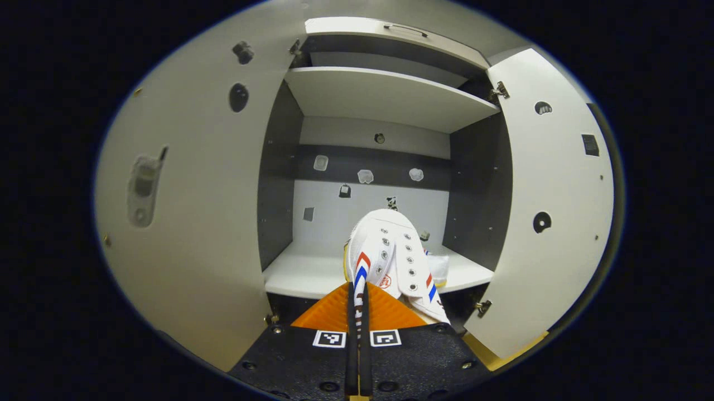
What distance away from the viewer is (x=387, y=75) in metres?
0.246

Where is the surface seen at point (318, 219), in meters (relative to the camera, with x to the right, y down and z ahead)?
(-0.111, 0.053, 0.502)

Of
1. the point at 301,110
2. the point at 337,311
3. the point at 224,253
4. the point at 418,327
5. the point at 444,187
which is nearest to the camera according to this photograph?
the point at 418,327

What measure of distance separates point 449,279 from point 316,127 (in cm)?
53.6

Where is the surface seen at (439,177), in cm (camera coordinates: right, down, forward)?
(25.6, -8.8, 50.8)

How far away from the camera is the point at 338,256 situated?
1.387 ft

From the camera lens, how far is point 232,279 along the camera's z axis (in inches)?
5.69

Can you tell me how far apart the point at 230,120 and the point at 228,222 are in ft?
0.383

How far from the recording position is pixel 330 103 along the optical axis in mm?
379

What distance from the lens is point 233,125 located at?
0.416 ft

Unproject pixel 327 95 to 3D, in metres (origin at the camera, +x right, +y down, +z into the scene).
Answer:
(-0.068, -0.280, 0.336)

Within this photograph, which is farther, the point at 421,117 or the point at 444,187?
the point at 444,187

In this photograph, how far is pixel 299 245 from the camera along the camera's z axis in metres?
0.464

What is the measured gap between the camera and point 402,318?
3.19 inches

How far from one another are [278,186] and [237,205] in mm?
193

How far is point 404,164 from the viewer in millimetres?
493

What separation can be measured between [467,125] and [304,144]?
1.545 ft

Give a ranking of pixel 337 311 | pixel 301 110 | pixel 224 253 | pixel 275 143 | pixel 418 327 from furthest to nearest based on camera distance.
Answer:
pixel 301 110, pixel 275 143, pixel 224 253, pixel 337 311, pixel 418 327

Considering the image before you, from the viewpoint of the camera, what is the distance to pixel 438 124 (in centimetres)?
43.4

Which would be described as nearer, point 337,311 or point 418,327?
point 418,327

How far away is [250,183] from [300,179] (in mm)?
290

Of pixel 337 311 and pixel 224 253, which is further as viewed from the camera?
pixel 224 253

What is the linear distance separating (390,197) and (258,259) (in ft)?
1.294
